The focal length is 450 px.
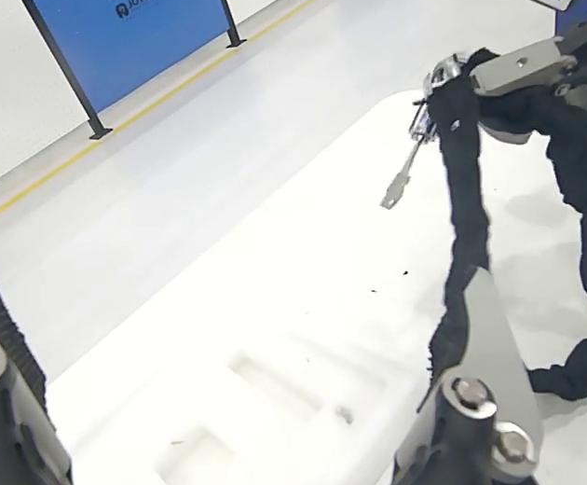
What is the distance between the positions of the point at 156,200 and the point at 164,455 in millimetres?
1792

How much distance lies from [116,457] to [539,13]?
276.2 centimetres

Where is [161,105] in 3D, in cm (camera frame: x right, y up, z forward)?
(-90.6, 94.7, 299.6)

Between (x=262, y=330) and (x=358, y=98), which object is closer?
(x=262, y=330)

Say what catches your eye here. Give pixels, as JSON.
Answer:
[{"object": "small silver key", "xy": [401, 183]}]

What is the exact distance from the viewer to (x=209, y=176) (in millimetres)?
2028

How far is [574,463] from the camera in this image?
29.1cm

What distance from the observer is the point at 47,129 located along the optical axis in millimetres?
2548

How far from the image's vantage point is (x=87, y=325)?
4.730ft

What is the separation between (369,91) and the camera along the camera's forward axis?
227.3cm

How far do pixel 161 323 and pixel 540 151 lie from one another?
0.474m

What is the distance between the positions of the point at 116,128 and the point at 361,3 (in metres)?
2.117

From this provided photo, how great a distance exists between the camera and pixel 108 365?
1.448 ft

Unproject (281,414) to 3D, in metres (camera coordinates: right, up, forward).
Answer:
(-0.008, -0.127, 0.328)

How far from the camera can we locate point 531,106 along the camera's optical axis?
0.885 feet

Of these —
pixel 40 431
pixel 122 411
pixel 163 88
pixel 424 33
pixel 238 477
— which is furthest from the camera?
pixel 163 88

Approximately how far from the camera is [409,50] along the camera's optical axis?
2.498 meters
